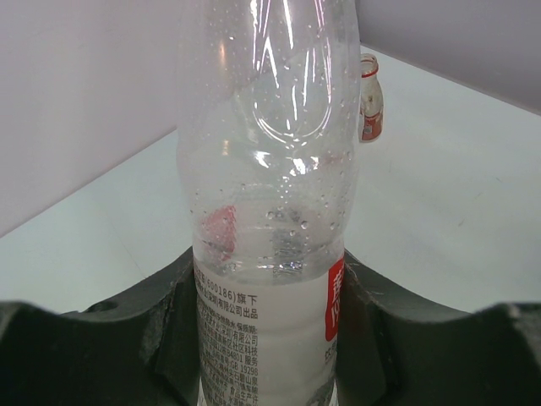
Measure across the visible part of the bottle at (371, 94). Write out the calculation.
Actual size ≈ 14.3 cm
Endpoints: (370, 141), (373, 55)
Size in the image = √((373 - 370)² + (141 - 55)²) = 86 px
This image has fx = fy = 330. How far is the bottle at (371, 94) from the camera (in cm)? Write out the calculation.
Distance from the camera = focal length × actual size / size in the image = 330 × 14.3 / 86 = 54.9 cm
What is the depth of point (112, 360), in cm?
5.4
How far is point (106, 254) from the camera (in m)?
0.556
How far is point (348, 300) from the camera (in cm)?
9.3
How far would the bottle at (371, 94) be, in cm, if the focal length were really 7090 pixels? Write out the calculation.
Distance from the camera = focal length × actual size / size in the image = 7090 × 14.3 / 86 = 1178.9 cm
